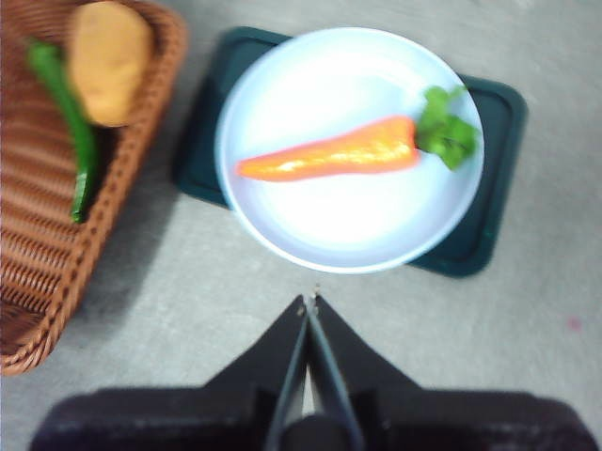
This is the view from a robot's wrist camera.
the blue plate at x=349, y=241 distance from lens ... 0.324 m
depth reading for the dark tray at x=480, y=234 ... 0.317 m
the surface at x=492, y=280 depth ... 0.315 m
